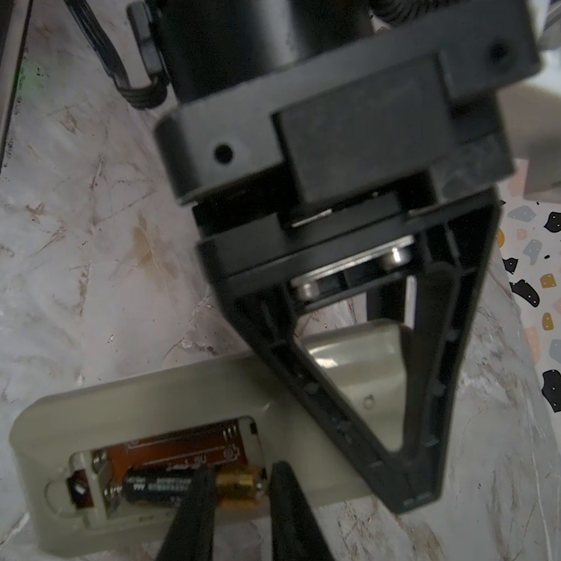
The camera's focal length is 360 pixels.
| hand lateral shift for the remote control at pixel (184,399) | left: 0.6 inches |
| camera depth of the remote control at pixel (184,399) | 4.1 inches |
| wrist image vertical delta from the gripper's centerline to the remote control at pixel (184,399) | up: 0.4 inches |
